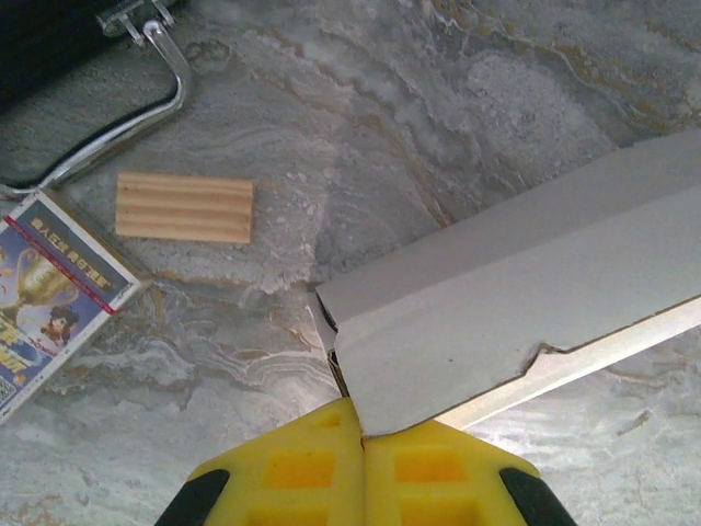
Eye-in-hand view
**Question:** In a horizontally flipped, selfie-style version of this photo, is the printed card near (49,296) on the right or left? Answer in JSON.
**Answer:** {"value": "right"}

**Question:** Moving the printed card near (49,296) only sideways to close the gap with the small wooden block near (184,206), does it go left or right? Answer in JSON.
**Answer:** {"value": "right"}

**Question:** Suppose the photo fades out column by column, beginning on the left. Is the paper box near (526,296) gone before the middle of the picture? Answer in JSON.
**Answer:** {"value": "no"}

